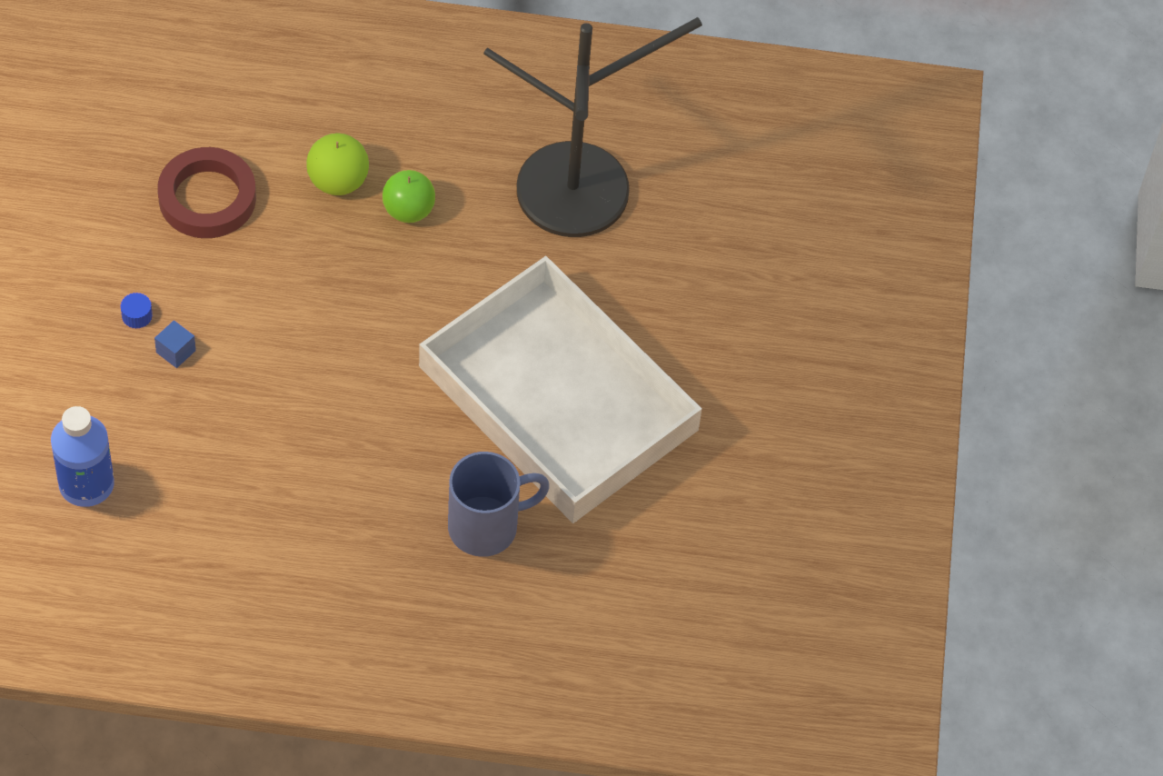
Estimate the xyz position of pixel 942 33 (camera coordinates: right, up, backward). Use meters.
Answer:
(0.560, 0.550, -5.016)

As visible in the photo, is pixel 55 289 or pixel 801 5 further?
pixel 801 5

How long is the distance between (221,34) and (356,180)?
0.968 ft

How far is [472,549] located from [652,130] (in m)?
0.615

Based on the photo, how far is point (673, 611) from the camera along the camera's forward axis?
3.509m

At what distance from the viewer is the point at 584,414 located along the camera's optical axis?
3630 mm

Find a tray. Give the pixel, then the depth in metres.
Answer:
(560, 388), 3.646 metres

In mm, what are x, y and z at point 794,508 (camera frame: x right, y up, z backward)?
(236, -133, -3584)

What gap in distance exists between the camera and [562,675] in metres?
3.462

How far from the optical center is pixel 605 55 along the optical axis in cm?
389.9

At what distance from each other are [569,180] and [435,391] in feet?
1.028

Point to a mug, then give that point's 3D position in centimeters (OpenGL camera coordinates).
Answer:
(487, 502), at (-10.4, -12.7, -356.3)

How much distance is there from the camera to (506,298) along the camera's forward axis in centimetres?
368.0

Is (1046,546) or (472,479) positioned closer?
(472,479)

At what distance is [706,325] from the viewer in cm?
370.4

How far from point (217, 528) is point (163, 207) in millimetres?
418

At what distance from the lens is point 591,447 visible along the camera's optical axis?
3.608 m

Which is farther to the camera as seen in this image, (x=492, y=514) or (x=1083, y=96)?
(x=1083, y=96)

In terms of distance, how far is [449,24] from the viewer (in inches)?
153.99
